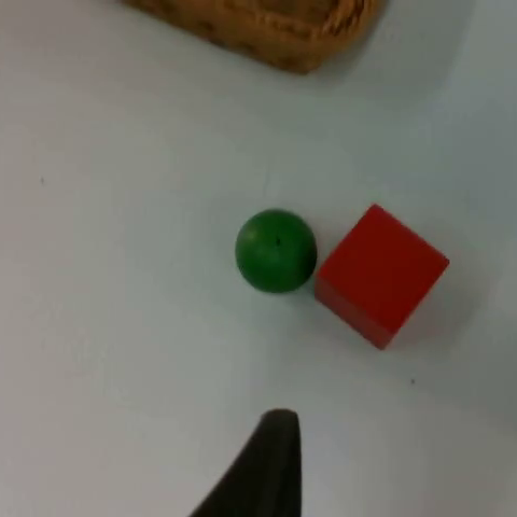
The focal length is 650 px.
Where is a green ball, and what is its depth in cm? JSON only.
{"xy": [276, 251], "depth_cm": 33.3}
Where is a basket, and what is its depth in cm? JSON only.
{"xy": [278, 32], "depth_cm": 33.4}
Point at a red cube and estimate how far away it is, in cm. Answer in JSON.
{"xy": [381, 274], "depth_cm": 32.5}
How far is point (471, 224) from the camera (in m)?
0.388
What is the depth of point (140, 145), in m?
0.387
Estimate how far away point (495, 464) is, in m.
0.352
